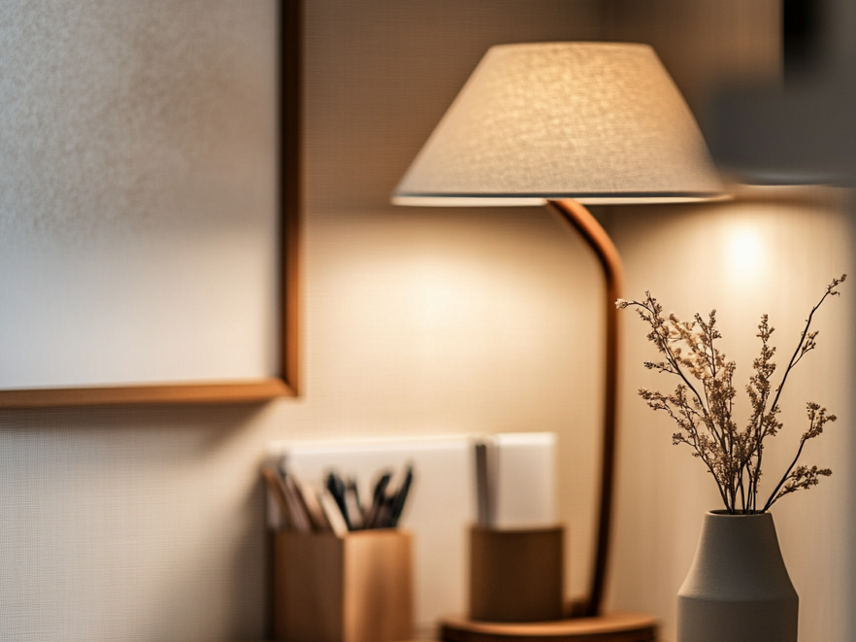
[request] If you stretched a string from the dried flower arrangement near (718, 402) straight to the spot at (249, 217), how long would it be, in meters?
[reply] 0.423 m
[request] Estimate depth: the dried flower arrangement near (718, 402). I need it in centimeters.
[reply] 166.0 cm
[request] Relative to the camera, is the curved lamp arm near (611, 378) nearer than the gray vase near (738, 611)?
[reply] no
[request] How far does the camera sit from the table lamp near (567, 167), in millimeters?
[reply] 1705 mm
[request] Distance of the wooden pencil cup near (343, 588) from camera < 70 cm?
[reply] no
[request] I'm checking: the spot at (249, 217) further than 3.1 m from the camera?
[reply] no
